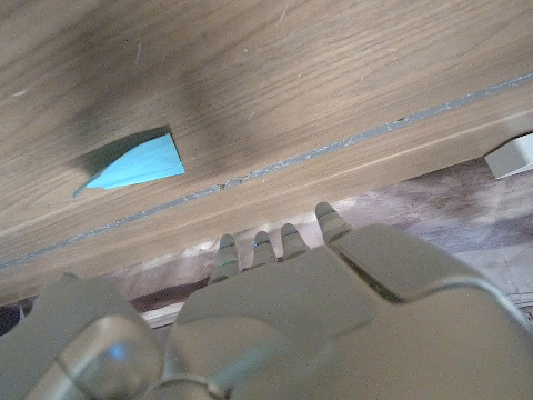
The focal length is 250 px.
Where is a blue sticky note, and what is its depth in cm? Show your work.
Position in the image: (150, 162)
Edges: (85, 187), (176, 152)
Span in pixels = √((176 - 85)² + (187 - 152)²) = 97 px
True span ≈ 8.8 cm
Depth = focal length · true span / span in pixels = 250 · 8.8 / 97 = 22.7 cm
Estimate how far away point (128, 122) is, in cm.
16.5
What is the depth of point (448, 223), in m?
0.461
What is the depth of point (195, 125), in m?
0.185
